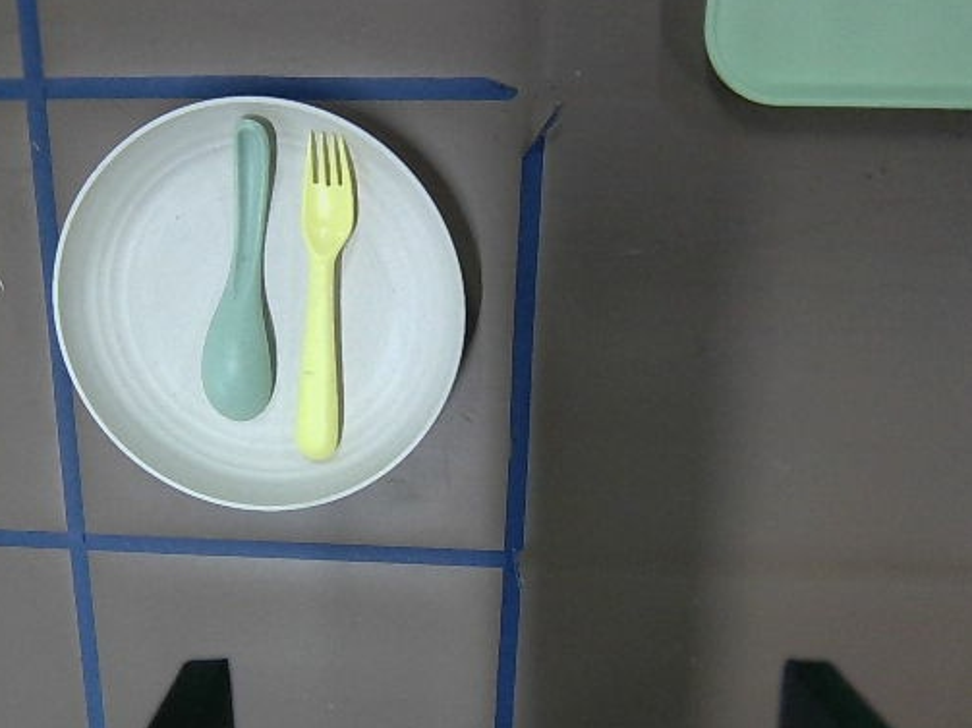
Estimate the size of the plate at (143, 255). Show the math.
True size ≈ 20.7 cm
Edges: (258, 99), (258, 508)
Size in the image = 508 - 99 = 409 px
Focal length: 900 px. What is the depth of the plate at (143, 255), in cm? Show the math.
Distance from the camera = focal length × true size / size in the image = 900 × 20.7 / 409 = 45.6 cm
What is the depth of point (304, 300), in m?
0.456
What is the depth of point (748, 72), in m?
0.411
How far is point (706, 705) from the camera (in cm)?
50.2
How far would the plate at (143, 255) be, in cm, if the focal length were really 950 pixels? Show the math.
Distance from the camera = focal length × true size / size in the image = 950 × 20.7 / 409 = 48.1 cm
